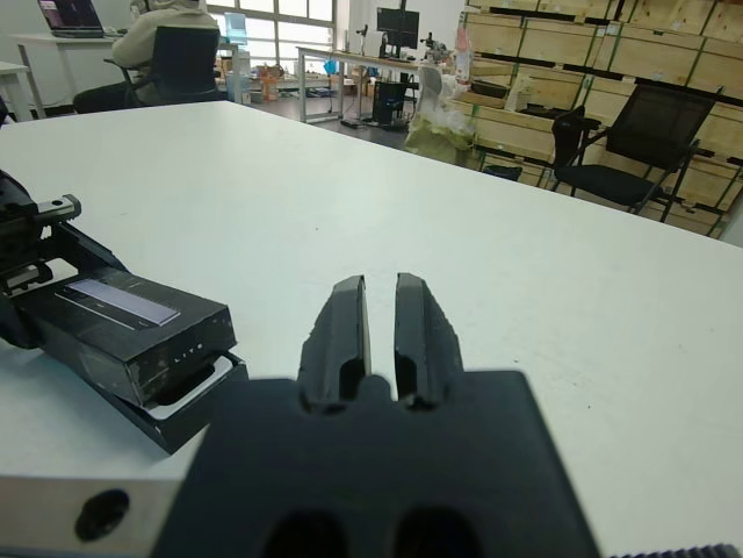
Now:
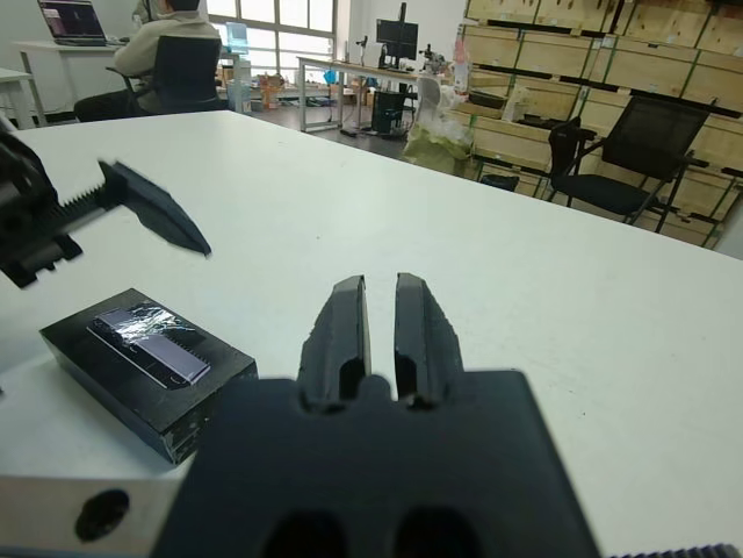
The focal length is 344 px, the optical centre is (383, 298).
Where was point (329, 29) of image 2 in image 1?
[328, 18]
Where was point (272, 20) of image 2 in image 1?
[271, 9]
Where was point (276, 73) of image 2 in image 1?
[276, 64]
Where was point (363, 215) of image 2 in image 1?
[363, 206]
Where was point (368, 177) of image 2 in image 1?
[368, 167]
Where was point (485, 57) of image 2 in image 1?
[488, 45]
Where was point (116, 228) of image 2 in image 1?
[113, 219]
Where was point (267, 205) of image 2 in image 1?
[265, 196]
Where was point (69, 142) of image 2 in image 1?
[65, 134]
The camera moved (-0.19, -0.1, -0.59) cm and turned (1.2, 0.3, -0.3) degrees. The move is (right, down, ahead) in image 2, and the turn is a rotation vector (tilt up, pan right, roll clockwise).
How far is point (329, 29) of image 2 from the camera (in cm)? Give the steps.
In image 1: (328, 18)
Lens distortion: small
Without the rotation = (328, 18) rotated by (-1.2, -0.3, 0.3) degrees = (329, 29)
Disparity in x = 329 - 329 = 0 px, too small to triangulate
Estimated depth: about 478.6 cm
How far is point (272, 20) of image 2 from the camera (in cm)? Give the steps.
In image 1: (271, 9)
Lens distortion: small
Without the rotation = (271, 9) rotated by (-1.2, -0.3, 0.3) degrees = (272, 20)
Disparity in x = 272 - 272 = 0 px, too small to triangulate
Estimated depth: about 434.1 cm
